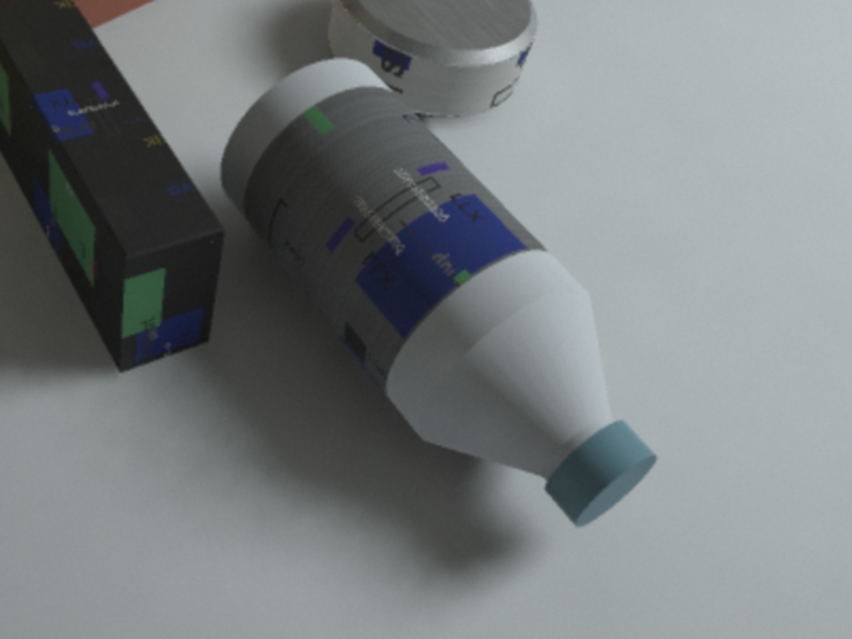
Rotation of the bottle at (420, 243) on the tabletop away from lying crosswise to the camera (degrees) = 52°
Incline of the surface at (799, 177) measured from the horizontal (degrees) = 0°
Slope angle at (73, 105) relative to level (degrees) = 0°
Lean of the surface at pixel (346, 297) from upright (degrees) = 11°
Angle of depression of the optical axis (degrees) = 49°
